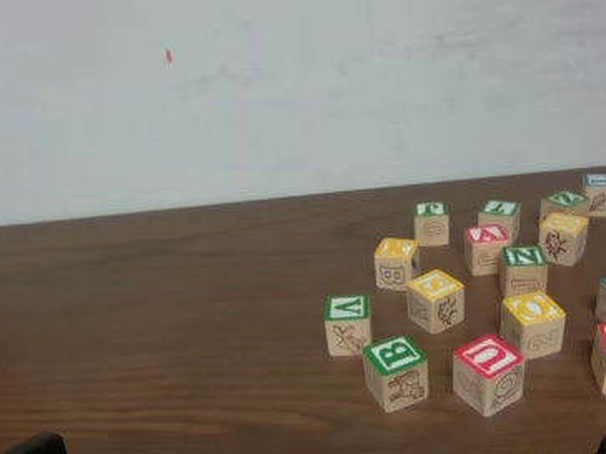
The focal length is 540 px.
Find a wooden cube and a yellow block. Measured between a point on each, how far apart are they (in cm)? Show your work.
Wooden cube: at (490, 363), depth ≈ 30.6 cm
Yellow block: at (533, 308), depth ≈ 34.4 cm
Gap across the image ≈ 4.8 cm
Depth gap = 34.4 − 30.6 = 3.8 cm
Distance = √(gap across the image² + depth gap²) = √(4.8² + 3.8²) = 6.1 cm
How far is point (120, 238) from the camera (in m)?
0.585
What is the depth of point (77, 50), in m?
0.556
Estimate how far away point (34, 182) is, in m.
0.635
